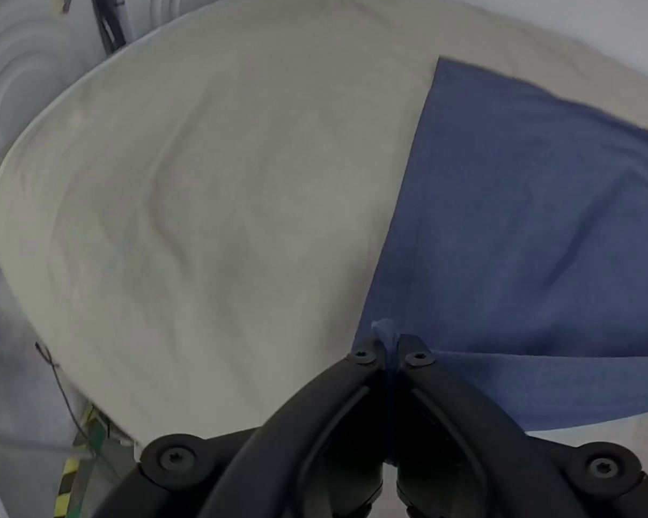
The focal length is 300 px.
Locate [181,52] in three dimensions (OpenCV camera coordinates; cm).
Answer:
(-27.7, -33.8, 42.7)

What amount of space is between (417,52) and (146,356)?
1.633ft

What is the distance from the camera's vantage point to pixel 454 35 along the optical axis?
432mm

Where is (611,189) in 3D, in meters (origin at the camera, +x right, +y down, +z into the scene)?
(0.295, -0.061, 0.213)

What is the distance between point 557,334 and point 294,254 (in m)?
0.19

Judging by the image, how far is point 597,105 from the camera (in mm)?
308

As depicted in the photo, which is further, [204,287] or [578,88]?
[578,88]

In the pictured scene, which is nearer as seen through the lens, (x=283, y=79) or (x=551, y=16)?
(x=283, y=79)

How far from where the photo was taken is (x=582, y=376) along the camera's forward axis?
99mm

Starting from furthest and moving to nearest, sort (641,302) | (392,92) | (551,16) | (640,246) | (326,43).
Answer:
1. (551,16)
2. (326,43)
3. (392,92)
4. (640,246)
5. (641,302)

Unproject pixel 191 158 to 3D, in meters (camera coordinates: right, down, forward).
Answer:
(-0.134, -0.090, 0.275)

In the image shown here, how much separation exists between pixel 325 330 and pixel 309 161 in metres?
0.15

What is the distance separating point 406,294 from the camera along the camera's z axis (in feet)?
0.64

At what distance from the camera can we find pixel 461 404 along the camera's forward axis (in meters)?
0.07

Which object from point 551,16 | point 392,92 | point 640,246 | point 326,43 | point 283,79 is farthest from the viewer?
point 551,16

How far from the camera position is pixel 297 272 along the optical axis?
8.24 inches

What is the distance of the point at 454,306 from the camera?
18.5cm

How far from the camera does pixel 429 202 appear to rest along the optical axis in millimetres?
230

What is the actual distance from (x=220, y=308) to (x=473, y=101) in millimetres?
336

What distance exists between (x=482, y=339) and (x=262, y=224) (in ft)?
0.57

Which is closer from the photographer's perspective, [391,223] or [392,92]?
[391,223]

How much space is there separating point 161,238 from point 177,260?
0.03 meters

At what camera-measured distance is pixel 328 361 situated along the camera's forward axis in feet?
0.59
